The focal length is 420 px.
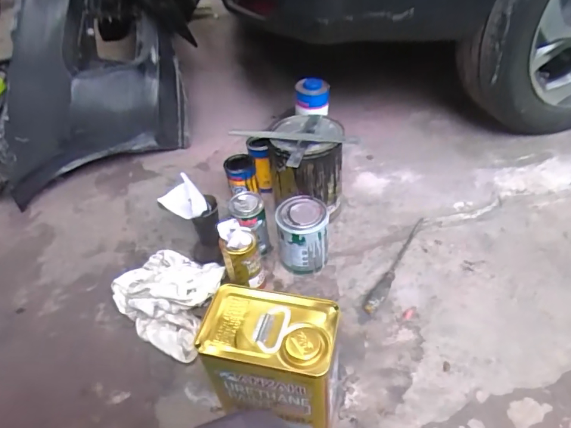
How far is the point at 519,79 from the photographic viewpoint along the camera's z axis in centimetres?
102.6

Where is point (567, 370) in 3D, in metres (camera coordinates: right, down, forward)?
(0.478, 0.266, 0.688)

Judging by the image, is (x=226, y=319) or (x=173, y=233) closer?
(x=226, y=319)

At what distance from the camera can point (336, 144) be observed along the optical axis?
83.1 cm

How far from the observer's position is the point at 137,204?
42.98 inches

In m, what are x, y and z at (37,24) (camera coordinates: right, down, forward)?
(-0.620, -0.474, 1.113)

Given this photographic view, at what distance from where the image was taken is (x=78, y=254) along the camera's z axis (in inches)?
39.25

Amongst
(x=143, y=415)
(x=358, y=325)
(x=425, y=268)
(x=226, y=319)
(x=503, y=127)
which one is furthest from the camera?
(x=503, y=127)

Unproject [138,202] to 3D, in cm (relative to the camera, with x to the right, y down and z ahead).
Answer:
(-37.2, -2.6, 109.4)

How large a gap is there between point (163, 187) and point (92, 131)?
0.23m

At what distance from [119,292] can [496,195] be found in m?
0.88

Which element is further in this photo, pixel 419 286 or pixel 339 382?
pixel 419 286

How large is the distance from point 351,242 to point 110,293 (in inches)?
20.51

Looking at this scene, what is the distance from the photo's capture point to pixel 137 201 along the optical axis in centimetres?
109.6

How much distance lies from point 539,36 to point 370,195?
0.52 meters

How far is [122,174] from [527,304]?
1.03m

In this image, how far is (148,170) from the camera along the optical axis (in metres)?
1.20

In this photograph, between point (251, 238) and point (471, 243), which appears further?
point (471, 243)

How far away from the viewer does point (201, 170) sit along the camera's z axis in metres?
1.18

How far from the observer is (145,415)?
2.248 ft

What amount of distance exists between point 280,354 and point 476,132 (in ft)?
3.22

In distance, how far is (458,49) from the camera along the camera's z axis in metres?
1.04

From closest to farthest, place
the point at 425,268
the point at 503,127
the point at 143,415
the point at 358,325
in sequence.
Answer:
the point at 143,415 < the point at 358,325 < the point at 425,268 < the point at 503,127
